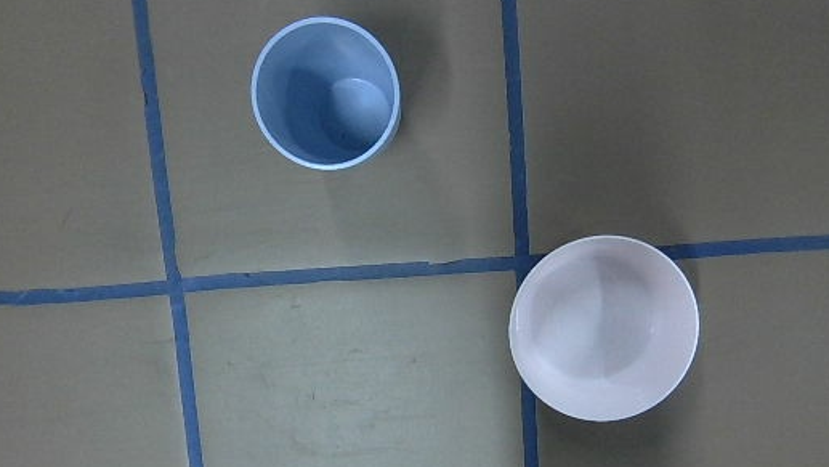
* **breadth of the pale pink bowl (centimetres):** 12
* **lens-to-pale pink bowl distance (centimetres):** 48
